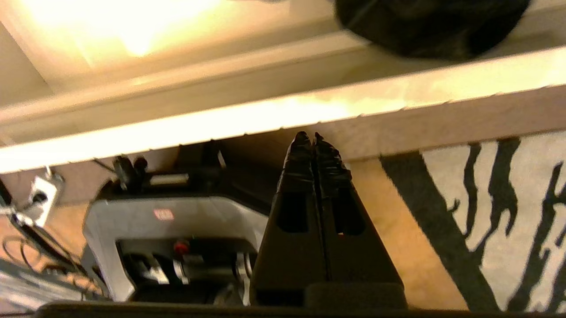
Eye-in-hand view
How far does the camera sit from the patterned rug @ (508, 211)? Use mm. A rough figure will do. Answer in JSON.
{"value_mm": 671}

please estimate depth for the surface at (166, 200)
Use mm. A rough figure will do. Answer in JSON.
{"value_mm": 461}

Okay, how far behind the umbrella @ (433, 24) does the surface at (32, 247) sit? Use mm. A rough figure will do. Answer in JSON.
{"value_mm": 700}

